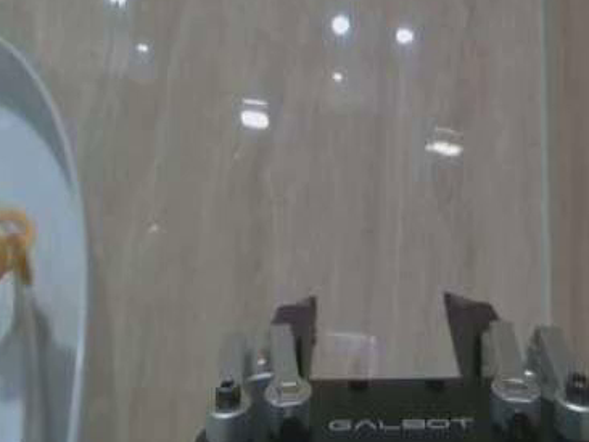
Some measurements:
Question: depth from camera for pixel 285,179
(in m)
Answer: 0.651 metres or so.

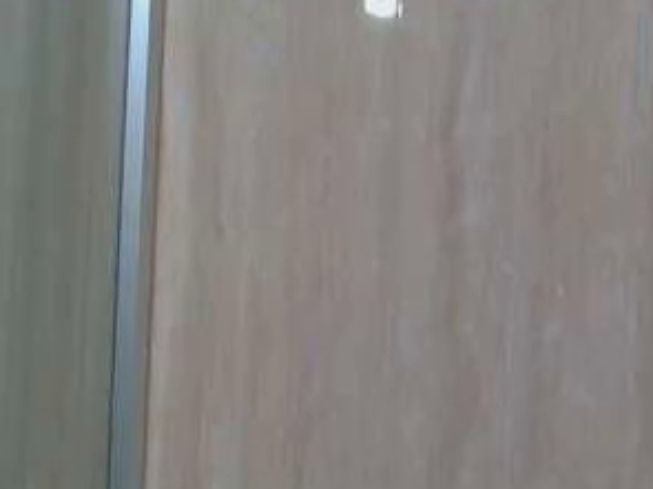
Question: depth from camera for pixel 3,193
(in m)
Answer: 0.628 metres or so.

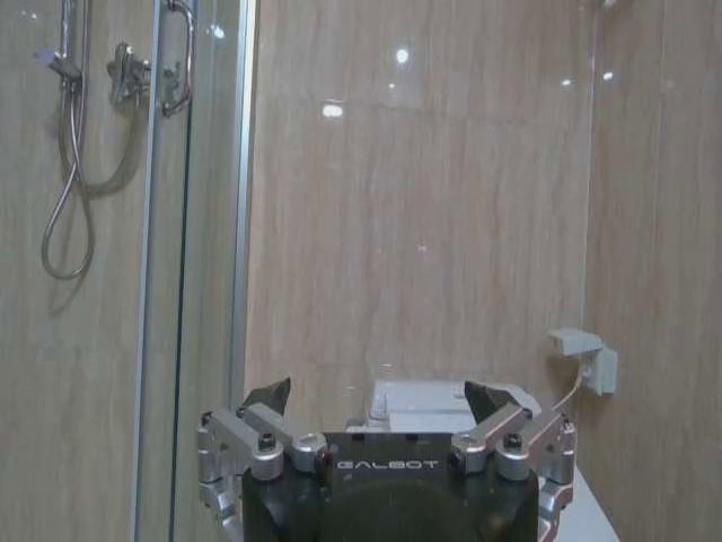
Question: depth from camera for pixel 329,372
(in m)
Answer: 1.054 metres or so.

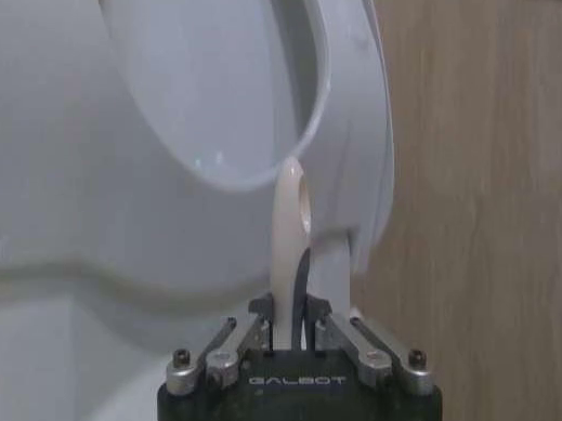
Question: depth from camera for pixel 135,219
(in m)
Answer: 0.196 metres or so.

